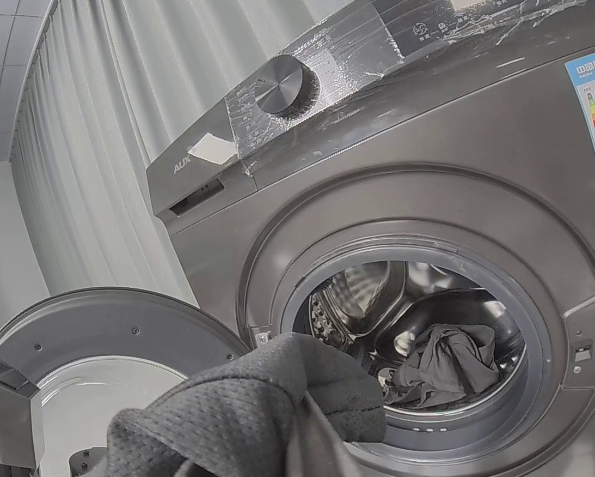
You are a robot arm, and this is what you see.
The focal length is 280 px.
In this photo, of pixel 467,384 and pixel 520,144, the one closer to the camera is pixel 520,144.
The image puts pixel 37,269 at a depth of 2.772 m.
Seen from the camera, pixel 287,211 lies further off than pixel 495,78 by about 0.140 m.
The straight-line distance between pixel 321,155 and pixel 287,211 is 0.079 m.
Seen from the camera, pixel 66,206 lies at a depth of 1.816 m.
